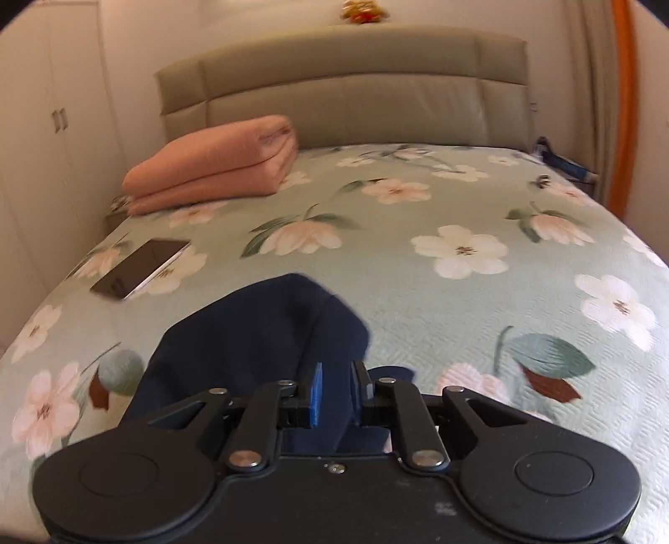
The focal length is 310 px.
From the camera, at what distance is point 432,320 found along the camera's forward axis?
423 mm

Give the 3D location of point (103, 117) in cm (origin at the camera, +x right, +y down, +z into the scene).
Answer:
(-140.4, -104.8, 121.6)

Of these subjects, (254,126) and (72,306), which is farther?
(254,126)

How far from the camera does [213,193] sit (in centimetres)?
91.3

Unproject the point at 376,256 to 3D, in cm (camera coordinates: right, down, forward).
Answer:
(6.7, -6.8, 56.6)

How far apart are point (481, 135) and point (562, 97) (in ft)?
2.245

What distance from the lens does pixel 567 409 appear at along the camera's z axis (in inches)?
11.06

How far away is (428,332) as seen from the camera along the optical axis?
407 mm

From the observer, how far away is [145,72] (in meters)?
1.172

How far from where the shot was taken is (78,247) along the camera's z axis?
3.917 feet

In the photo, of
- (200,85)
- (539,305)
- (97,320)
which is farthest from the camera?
(200,85)

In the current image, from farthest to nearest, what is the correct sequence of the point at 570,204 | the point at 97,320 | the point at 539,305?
the point at 570,204
the point at 97,320
the point at 539,305

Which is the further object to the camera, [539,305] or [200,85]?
[200,85]

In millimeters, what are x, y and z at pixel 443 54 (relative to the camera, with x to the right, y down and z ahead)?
(464, -1062, 1017)

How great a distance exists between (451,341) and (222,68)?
4.935 ft

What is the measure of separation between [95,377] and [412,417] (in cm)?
54.1

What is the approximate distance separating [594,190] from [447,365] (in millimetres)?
1529

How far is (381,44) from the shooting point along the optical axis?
1.022 metres

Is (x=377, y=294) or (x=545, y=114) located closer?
(x=377, y=294)

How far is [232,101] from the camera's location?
119.6cm

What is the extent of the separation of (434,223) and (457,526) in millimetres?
665

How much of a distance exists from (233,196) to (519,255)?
835 mm

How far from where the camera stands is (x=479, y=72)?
1044mm
